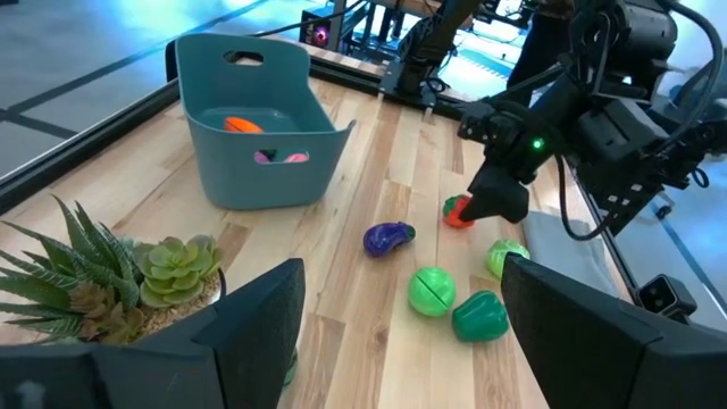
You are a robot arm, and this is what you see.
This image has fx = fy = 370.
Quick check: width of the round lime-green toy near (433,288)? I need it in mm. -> Maybe 49mm.
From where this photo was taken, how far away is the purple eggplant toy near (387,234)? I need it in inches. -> The purple eggplant toy near (387,234) sits about 17.1in away.
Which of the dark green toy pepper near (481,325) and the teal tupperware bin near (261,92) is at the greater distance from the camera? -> The teal tupperware bin is the farther one.
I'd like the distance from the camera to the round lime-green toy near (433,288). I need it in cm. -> It's roughly 37.0cm from the lens.
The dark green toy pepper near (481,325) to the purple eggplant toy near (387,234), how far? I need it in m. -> Looks like 0.141m.
